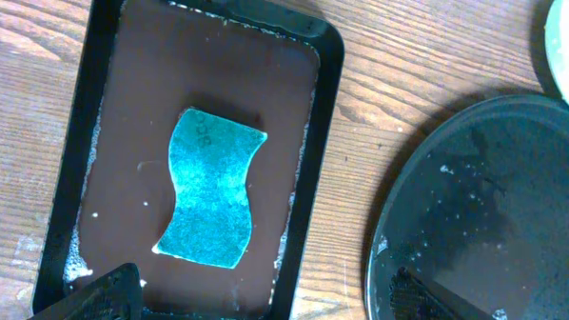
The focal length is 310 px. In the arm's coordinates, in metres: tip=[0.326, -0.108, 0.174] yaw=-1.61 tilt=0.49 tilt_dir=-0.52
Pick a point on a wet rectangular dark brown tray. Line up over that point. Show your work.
Wet rectangular dark brown tray: at (107, 114)
Spot straight below the gripper: (216, 206)
Offset right in the image ≈ -0.086 m
Offset up in the image ≈ 0.075 m
Image right, in the arm's axes = (cos(yaw), sin(yaw)) = (cos(-1.61), sin(-1.61)) = (-0.039, -0.999)
Image up, in the arm's axes = (-sin(yaw), cos(yaw)) = (0.999, -0.039)
Move = offset right · image right + offset up · image up = -0.086 · (-0.039, -0.999) + 0.075 · (0.999, -0.039) = (0.078, 0.083) m
Goal = tip + move = (0.326, -0.108) + (0.078, 0.083) = (0.404, -0.025) m
Distance to move = √(0.078² + 0.083²) = 0.114 m
Lined up before moving (within 0.02 m)? 0.114 ≥ 0.02, so no
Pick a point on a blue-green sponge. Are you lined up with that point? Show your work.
Blue-green sponge: at (212, 185)
Spot straight below the gripper: (216, 206)
Offset right in the image ≈ -0.004 m
Offset up in the image ≈ 0.018 m
Image right, in the arm's axes = (cos(yaw), sin(yaw)) = (cos(-1.61), sin(-1.61)) = (-0.039, -0.999)
Image up, in the arm's axes = (-sin(yaw), cos(yaw)) = (0.999, -0.039)
Move = offset right · image right + offset up · image up = -0.004 · (-0.039, -0.999) + 0.018 · (0.999, -0.039) = (0.018, 0.003) m
Goal = tip + move = (0.326, -0.108) + (0.018, 0.003) = (0.344, -0.105) m
Distance to move = √(0.018² + 0.003²) = 0.018 m
Lined up (within 0.02 m)? 0.018 < 0.02, so yes
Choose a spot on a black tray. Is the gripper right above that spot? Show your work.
Black tray: at (274, 190)
Spot straight below the gripper: (216, 206)
Offset right in the image ≈ 0.053 m
Offset up in the image ≈ 0.012 m
Image right, in the arm's axes = (cos(yaw), sin(yaw)) = (cos(-1.61), sin(-1.61)) = (-0.039, -0.999)
Image up, in the arm's axes = (-sin(yaw), cos(yaw)) = (0.999, -0.039)
Move = offset right · image right + offset up · image up = 0.053 · (-0.039, -0.999) + 0.012 · (0.999, -0.039) = (0.010, -0.053) m
Goal = tip + move = (0.326, -0.108) + (0.010, -0.053) = (0.336, -0.161) m
Distance to move = √(0.010² + (-0.053)²) = 0.054 m
Lined up (within 0.02 m)? 0.054 ≥ 0.02, so no
